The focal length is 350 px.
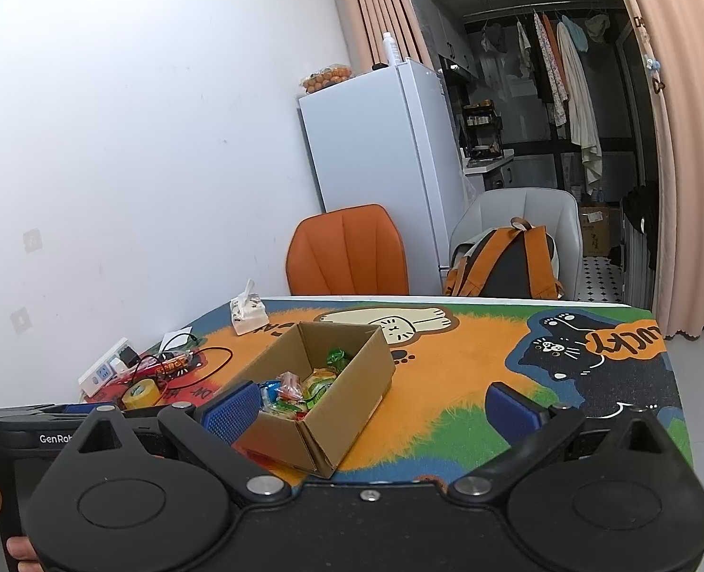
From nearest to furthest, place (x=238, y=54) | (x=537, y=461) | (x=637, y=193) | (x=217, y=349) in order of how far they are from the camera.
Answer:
(x=537, y=461)
(x=217, y=349)
(x=238, y=54)
(x=637, y=193)

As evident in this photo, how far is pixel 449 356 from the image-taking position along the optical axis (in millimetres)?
555

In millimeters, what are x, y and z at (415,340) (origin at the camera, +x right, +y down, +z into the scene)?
(115, 98, 633)

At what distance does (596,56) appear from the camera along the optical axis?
209.8cm

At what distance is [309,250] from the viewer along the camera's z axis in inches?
56.03

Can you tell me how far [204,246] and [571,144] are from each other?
3113 millimetres

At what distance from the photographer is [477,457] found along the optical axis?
34.7cm

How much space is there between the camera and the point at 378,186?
4.570 ft

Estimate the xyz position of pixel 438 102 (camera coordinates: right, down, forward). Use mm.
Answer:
(369, -807, 1374)

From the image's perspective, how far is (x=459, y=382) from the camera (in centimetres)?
48.6

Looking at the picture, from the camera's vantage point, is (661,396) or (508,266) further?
(508,266)

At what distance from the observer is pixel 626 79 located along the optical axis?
197.4cm

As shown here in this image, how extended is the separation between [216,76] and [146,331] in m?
0.928

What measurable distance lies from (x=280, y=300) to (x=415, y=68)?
98.9 cm

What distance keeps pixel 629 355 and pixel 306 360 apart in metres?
0.524

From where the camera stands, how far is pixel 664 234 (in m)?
1.141

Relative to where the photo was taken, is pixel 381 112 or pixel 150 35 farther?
pixel 381 112

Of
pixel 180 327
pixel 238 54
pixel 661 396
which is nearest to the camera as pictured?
pixel 661 396

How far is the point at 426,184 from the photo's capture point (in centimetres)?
129.6

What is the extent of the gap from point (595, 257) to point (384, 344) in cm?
277.1

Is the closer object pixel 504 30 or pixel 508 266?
pixel 508 266

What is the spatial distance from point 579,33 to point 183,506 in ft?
10.052

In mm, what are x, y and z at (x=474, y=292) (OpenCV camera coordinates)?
(342, 16, 951)
